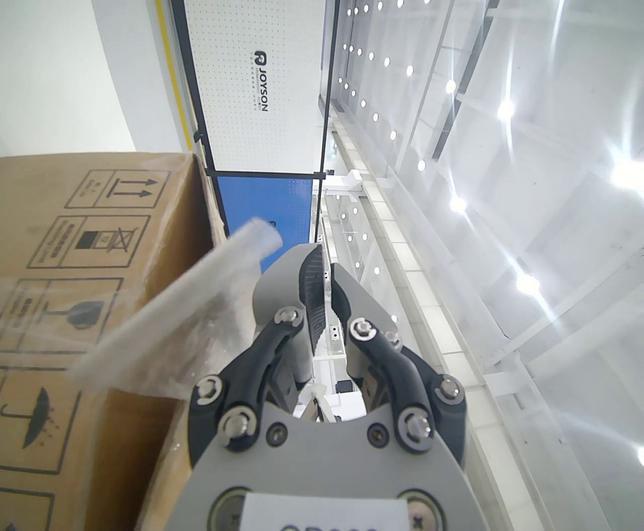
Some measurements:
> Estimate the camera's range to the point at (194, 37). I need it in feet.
5 feet
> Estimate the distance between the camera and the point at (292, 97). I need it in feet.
6 feet
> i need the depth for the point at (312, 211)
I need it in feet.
9 feet
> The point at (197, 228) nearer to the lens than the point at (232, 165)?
Yes
